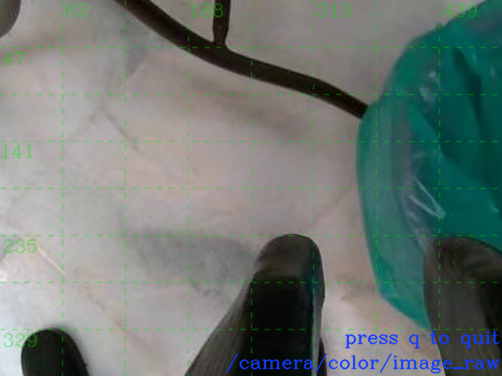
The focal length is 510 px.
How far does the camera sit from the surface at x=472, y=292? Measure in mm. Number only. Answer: 71
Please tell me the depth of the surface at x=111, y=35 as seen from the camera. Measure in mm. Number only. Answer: 743
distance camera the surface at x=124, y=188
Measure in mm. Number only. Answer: 685
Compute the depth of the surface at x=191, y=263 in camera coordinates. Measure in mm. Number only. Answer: 650
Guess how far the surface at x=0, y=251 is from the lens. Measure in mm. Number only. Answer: 682
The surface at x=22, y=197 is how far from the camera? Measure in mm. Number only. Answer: 698
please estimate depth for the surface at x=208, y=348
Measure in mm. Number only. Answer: 68
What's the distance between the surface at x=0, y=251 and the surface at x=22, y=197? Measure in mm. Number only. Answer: 75
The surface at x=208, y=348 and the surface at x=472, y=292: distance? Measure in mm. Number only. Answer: 39
